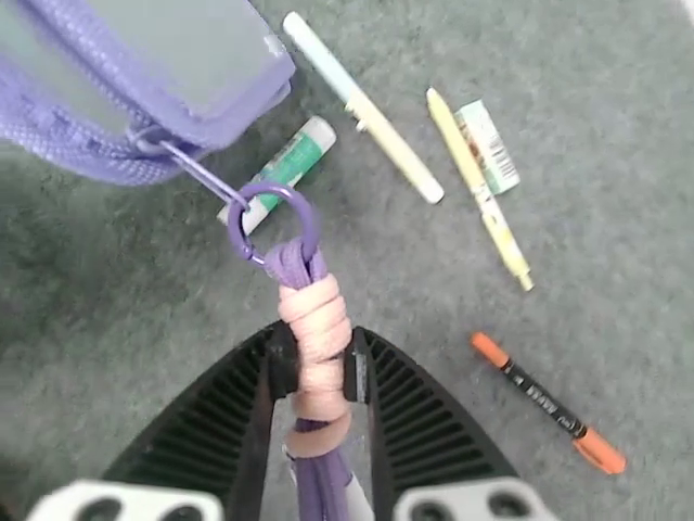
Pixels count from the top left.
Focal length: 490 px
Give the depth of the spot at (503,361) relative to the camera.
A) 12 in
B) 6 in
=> A)
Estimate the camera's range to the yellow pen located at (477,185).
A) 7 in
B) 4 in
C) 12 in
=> C)
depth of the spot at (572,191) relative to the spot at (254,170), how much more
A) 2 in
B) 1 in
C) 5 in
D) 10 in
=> A)
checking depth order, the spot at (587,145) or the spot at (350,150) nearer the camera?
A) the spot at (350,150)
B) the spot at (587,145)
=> A)
